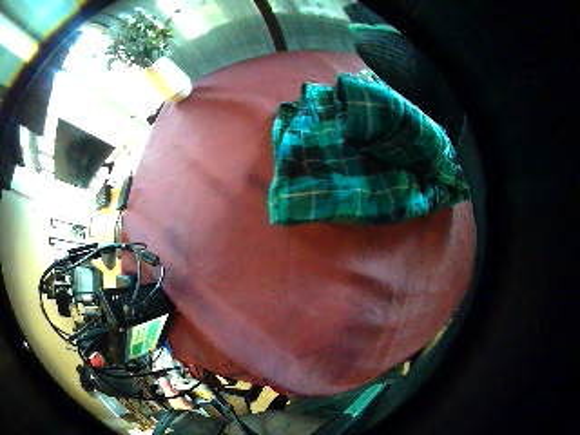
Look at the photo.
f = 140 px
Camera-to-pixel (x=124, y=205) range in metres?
0.385m, roughly.

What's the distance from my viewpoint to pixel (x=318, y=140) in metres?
The camera is 0.130m from pixel (x=318, y=140).

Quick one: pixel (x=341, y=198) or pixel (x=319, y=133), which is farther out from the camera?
Pixel (x=319, y=133) is further away.

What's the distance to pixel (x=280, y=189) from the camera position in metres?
Estimated at 0.118m.

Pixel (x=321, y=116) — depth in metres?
Roughly 0.131m from the viewpoint.

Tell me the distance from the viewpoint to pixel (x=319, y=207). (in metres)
Approximately 0.112m.

